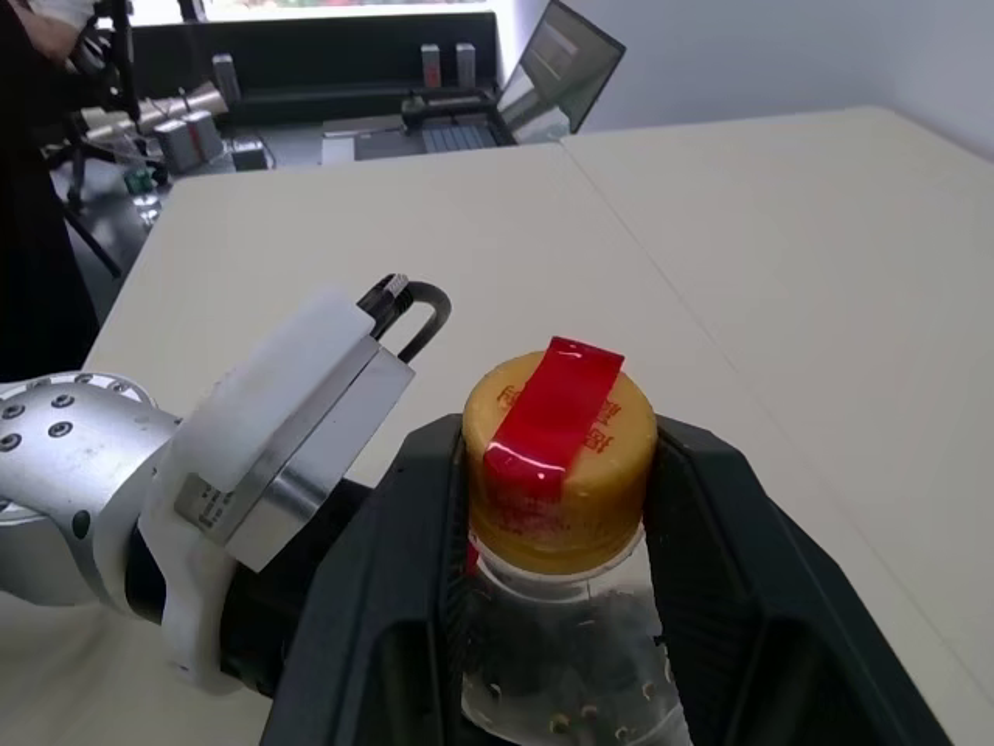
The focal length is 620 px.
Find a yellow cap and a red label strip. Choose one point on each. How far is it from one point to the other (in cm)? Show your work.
Yellow cap: pixel (578, 529), depth ≈ 8.4 cm
Red label strip: pixel (539, 435), depth ≈ 8.4 cm
Difference across the image ≈ 1.4 cm
Depth difference = 8.4 − 8.4 = 0.0 cm
Total distance = √(difference across the image² + depth difference²) = √(1.4² + 0.0²) = 1.4 cm
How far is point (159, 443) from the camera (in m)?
0.173
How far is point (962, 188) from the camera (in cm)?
53.4
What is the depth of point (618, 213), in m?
0.516
